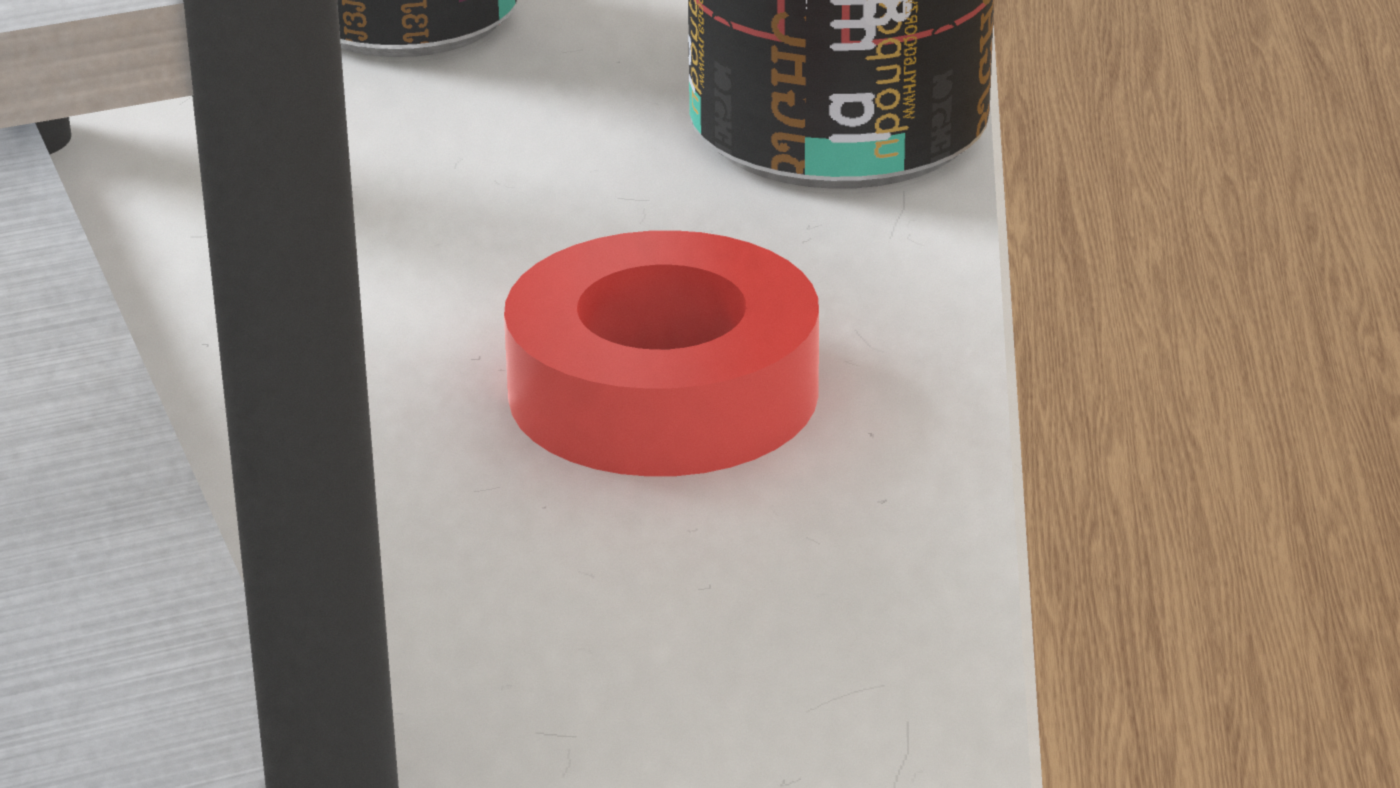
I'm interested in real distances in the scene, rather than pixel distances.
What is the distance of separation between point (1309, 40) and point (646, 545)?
199.8 cm

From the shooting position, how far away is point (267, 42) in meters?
0.414

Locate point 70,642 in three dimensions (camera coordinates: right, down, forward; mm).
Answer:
(-103, 41, 521)

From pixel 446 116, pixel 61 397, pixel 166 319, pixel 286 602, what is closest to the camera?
pixel 286 602

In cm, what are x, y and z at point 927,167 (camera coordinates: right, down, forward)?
(4.8, -4.8, 67.9)

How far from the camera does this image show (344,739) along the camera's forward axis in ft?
1.556

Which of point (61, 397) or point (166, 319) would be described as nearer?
point (61, 397)

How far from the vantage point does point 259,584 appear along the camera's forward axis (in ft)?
1.515

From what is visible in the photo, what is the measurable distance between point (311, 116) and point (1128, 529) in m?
1.523

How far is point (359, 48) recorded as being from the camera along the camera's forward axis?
0.735 meters

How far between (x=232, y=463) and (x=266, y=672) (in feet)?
0.114

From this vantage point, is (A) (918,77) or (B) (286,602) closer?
(B) (286,602)

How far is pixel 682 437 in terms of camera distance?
58.1cm

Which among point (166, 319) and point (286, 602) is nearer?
point (286, 602)

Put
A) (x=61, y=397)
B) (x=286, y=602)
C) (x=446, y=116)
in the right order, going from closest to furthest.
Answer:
(x=286, y=602) → (x=61, y=397) → (x=446, y=116)

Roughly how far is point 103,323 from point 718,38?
0.147 m

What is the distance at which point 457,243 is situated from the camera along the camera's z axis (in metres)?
0.662

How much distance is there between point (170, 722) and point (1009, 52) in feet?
6.621

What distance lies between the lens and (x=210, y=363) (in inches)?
24.48

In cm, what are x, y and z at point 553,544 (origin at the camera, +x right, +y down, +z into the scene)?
(-2.6, 2.7, 56.7)

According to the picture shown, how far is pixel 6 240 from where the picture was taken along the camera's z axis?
0.637 m

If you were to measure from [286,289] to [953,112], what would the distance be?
27.1 cm

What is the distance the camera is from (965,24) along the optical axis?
0.669m
